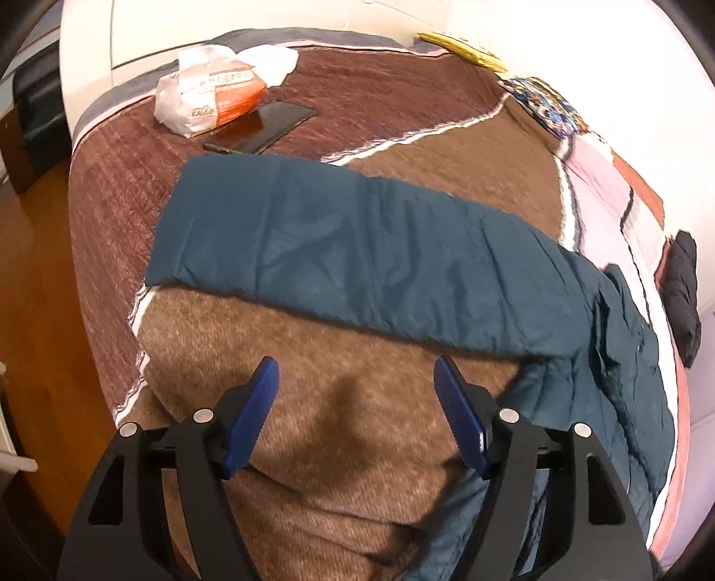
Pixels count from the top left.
Give me the difference in range between the tissue pack located at (x=210, y=96) and the brown-blanketed bed located at (x=358, y=425), the first being farther. Use a full sentence. Answer: The depth of the tissue pack located at (x=210, y=96) minus the depth of the brown-blanketed bed located at (x=358, y=425) comes out to 6.5 centimeters.
Estimate the camera's range to pixel (x=162, y=345). Use a full sentence. Answer: The distance between the lens and pixel (x=162, y=345) is 16.3 centimeters.
how far away is pixel (x=372, y=490) from the camera in this shot
Use a full sentence. Answer: The camera's distance to pixel (x=372, y=490) comes out to 14.2 centimeters.
Tell me the distance from the viewpoint to pixel (x=372, y=426). Use a full sentence. Answer: Pixel (x=372, y=426) lies at roughly 16.4 centimeters from the camera.
Checking: how far is pixel (x=482, y=98) from my camera right now? Use a full sentence. Answer: In camera coordinates, pixel (x=482, y=98) has a depth of 80.5 centimeters.
